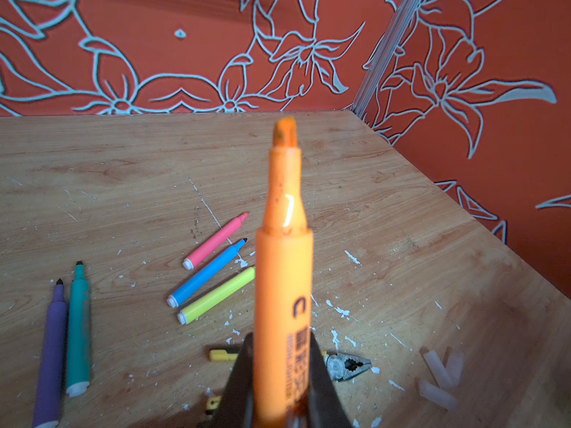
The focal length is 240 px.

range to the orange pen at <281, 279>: 5.9 cm
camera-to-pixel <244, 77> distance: 56.6 cm
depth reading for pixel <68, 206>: 30.4 cm
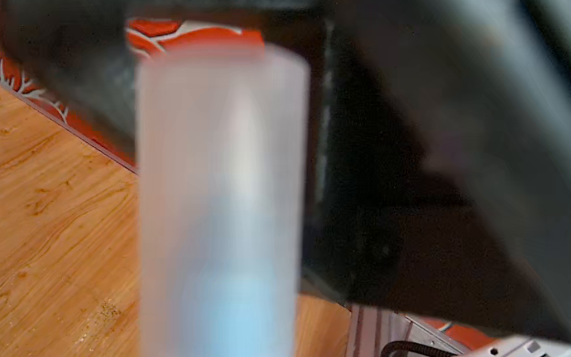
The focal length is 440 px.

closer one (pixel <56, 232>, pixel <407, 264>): pixel <407, 264>
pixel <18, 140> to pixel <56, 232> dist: 18.1 cm
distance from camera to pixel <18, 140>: 58.2 cm
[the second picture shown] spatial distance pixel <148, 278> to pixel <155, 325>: 0.5 cm
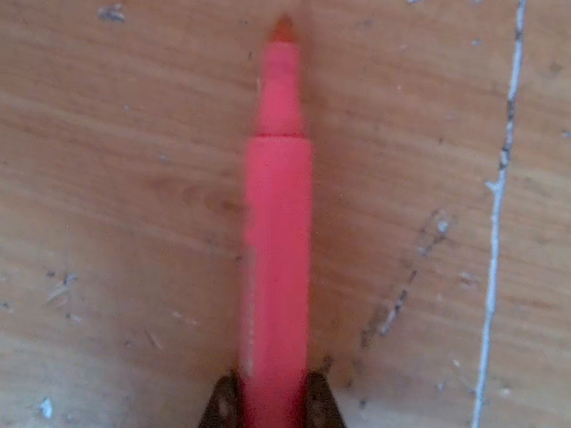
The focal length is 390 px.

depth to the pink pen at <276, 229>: 8.5 cm
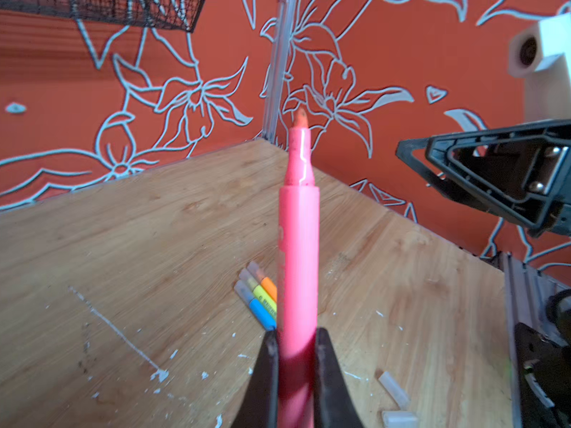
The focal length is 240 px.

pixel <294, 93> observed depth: 73.6 cm
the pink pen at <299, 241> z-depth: 8.6 cm
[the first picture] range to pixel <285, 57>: 58.8 cm
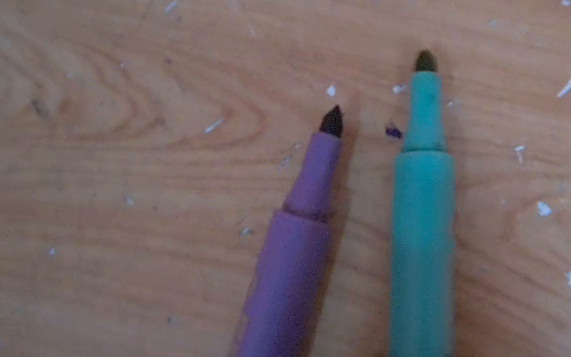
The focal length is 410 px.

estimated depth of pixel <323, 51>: 11.6 cm
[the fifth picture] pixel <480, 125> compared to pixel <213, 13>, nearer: pixel <480, 125>
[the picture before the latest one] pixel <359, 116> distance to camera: 64.3 cm
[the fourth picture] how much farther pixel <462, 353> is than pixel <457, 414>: 5.8 cm
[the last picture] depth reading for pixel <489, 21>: 10.1 cm
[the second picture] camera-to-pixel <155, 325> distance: 4.5 cm
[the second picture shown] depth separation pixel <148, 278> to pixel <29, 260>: 39.1 cm
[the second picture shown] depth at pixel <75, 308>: 42.5 cm
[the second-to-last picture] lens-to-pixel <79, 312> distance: 30.1 cm
